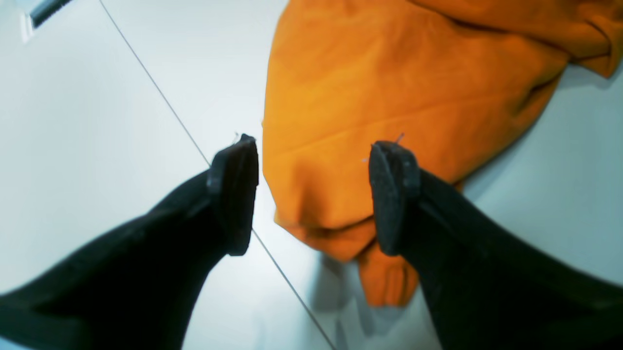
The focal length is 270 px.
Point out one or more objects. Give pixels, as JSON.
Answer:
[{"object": "shirt", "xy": [389, 87]}]

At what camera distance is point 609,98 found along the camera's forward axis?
0.21m

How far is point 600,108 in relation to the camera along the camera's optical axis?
21.1 cm

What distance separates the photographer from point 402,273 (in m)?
0.19

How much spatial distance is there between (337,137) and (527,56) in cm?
16.5

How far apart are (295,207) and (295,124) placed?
0.231ft

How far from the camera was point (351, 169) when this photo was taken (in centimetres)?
21.0

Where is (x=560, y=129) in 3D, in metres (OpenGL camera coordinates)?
(0.200, 0.040, -0.214)

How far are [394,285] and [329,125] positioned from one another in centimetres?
13.2

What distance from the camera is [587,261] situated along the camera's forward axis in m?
0.19

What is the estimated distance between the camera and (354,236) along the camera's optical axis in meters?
0.20

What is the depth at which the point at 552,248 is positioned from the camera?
0.653 ft

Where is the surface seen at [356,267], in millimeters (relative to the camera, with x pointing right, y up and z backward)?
(32, -73, -215)

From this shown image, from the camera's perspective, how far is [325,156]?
8.40 inches

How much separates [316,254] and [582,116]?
0.25m
